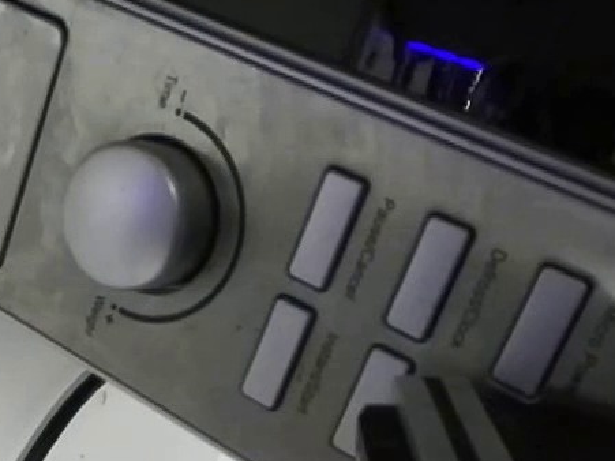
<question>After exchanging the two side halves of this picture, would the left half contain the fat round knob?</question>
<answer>no</answer>
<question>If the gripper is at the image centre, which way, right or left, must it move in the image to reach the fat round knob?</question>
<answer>left</answer>
